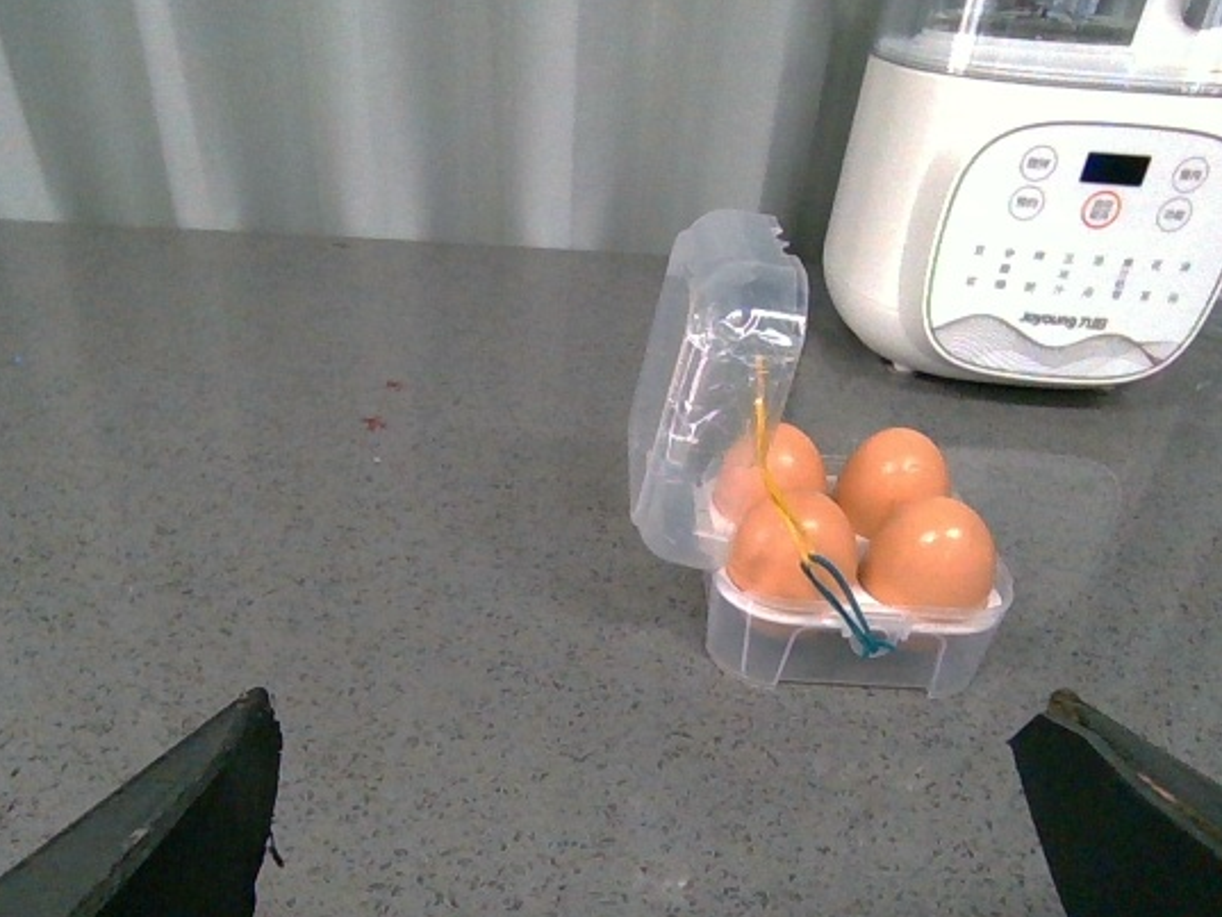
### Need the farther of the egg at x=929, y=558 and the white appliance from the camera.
Of the egg at x=929, y=558 and the white appliance, the more remote from the camera is the white appliance.

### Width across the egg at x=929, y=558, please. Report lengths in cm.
To fit around the egg at x=929, y=558, the fingers should spread 4.0 cm.

